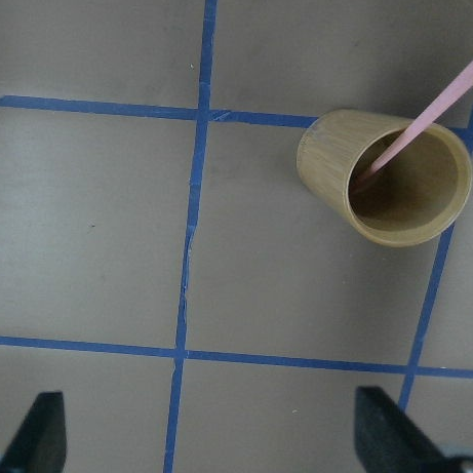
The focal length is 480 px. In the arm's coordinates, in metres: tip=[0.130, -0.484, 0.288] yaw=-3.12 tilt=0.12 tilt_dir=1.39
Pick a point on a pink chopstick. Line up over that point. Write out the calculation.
Pink chopstick: pixel (450, 93)
Going straight down, the gripper lands at: (191, 217)
Error right in the picture ≈ 0.132 m
Error up in the picture ≈ 0.100 m
Picture right, in the arm's axes = (cos(yaw), sin(yaw)) = (cos(-3.12), sin(-3.12)) = (-1.000, -0.022)
Picture up, in the arm's axes = (-sin(yaw), cos(yaw)) = (0.022, -1.000)
Move = error right * picture right + error up * picture up = 0.132 * (-1.000, -0.022) + 0.100 * (0.022, -1.000) = (-0.130, -0.103) m
New position = tip + move = (0.130, -0.484) + (-0.130, -0.103) = (0.000, -0.587) m
Length of the move = sqrt((-0.130)^2 + (-0.103)^2) = 0.166 m
Lined up already (within 0.02 m)? 0.166 >= 0.02, so no
